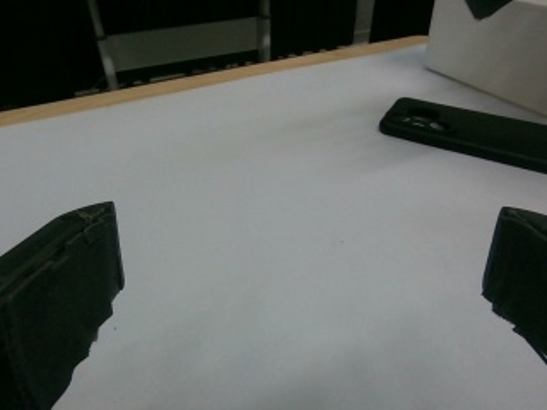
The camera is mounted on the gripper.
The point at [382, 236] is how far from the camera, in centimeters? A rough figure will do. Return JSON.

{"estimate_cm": 23}

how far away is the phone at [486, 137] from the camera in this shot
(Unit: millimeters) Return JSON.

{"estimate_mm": 317}

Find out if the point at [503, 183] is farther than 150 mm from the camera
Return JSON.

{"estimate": true}

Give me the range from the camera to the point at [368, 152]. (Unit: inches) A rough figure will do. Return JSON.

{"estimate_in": 12}

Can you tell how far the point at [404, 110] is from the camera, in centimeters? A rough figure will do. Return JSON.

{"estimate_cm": 36}

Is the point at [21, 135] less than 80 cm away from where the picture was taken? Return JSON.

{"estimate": true}

